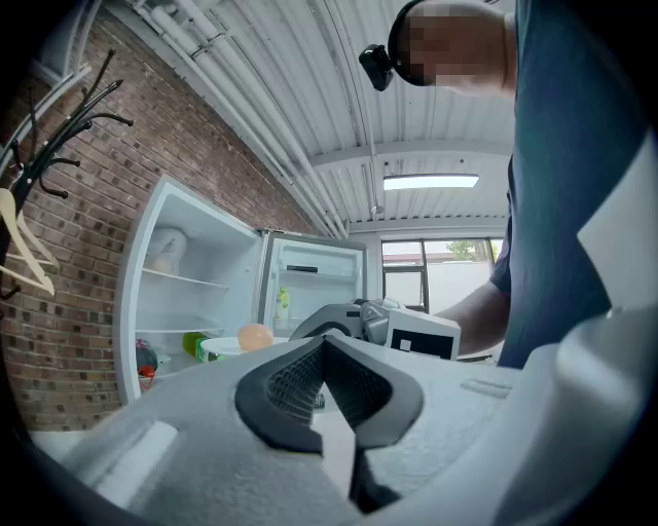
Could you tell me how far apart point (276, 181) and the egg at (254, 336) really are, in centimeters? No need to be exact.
197

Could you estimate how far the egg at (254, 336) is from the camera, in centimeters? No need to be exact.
19

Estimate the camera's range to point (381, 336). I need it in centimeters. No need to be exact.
14

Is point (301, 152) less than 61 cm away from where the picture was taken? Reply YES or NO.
NO

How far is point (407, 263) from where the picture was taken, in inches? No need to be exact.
126

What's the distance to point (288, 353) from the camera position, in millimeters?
84

